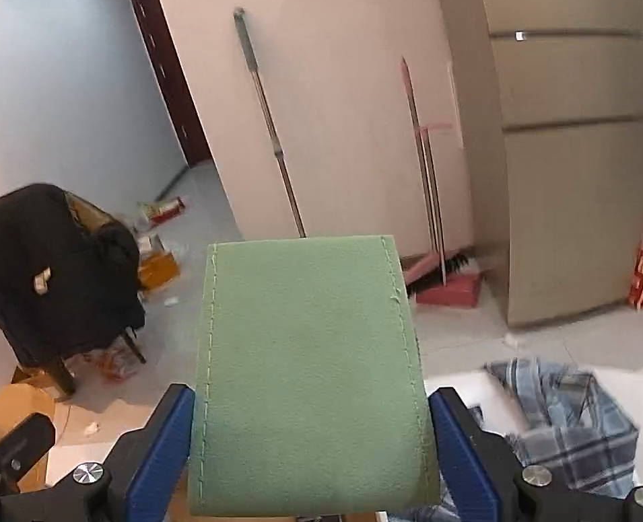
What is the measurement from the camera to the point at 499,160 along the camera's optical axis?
1065mm

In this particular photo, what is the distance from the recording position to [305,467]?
10.2 cm

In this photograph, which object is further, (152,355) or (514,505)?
(152,355)

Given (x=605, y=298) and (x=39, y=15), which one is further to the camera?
(x=39, y=15)

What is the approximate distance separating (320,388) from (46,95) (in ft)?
9.547

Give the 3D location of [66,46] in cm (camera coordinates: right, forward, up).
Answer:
(-184.7, 232.9, 161.9)

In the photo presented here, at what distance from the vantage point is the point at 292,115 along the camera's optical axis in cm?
142.8

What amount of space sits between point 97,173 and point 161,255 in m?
1.072

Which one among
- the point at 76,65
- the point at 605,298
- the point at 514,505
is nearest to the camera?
the point at 514,505

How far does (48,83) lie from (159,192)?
1547 mm

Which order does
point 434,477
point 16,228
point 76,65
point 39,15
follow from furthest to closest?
point 76,65
point 39,15
point 16,228
point 434,477

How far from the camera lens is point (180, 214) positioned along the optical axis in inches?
121.97

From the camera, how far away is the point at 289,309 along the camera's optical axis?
13.1 cm

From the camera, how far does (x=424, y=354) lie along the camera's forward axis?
1334mm

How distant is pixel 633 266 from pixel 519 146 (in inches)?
26.36

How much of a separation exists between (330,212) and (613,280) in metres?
1.102

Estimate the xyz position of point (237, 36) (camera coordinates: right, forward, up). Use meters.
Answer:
(-0.287, 1.282, 0.793)

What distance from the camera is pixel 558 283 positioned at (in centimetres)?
119.9

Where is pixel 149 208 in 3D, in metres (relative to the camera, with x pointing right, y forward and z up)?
(-1.376, 3.105, 0.437)

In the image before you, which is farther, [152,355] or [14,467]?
[152,355]

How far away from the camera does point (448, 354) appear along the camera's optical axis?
130.9cm

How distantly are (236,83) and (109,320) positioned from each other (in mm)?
963

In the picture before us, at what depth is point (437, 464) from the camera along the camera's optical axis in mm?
102
